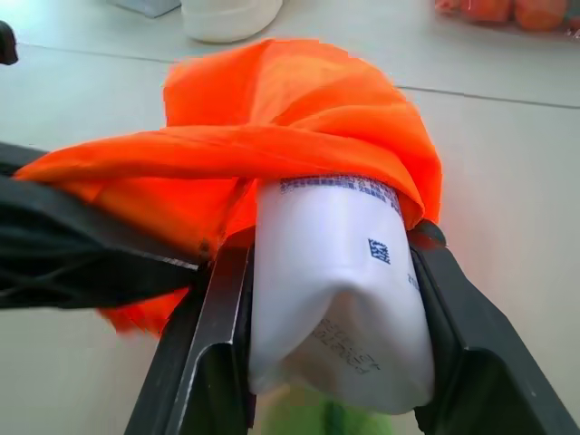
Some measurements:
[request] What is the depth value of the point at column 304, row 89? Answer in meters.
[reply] about 0.094 meters
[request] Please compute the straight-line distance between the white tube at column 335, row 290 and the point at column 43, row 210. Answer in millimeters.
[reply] about 57 millimeters
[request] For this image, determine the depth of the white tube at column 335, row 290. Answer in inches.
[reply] about 2.2 inches
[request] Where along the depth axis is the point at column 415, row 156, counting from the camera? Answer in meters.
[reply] about 0.084 meters
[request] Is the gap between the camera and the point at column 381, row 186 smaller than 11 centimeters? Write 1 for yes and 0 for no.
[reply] 1
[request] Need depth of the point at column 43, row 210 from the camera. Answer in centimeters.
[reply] about 6.7 centimeters
